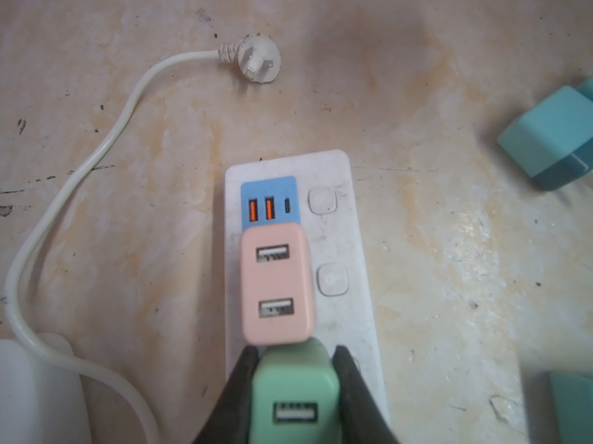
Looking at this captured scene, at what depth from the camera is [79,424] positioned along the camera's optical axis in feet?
0.488

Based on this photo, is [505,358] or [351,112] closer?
[505,358]

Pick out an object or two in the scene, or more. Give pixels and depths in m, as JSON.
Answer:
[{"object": "pink plug", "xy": [276, 282], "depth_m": 0.089}, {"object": "blue USB panel", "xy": [268, 200], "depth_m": 0.147}, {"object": "green plug", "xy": [294, 400], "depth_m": 0.070}, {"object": "power strip", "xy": [335, 238], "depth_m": 0.137}]

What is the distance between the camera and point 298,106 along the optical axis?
0.196 metres

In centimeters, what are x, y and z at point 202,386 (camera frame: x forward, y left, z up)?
(15.4, 5.7, -9.4)

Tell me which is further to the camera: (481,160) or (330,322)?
(481,160)

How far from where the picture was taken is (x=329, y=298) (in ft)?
0.425

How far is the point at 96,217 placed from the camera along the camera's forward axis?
0.633ft

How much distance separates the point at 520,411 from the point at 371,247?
109 millimetres

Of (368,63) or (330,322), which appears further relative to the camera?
(368,63)

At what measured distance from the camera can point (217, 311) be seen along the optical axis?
0.164 m

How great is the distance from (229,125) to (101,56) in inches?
6.17

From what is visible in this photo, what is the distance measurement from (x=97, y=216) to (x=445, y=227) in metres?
0.252

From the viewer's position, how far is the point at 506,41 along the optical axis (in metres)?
0.189

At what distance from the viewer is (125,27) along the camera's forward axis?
0.243m

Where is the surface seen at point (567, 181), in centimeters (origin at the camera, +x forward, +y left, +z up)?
(14.4, -15.6, 2.2)

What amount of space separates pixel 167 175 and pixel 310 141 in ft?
0.372

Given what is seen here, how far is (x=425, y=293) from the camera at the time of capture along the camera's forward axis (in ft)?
0.499
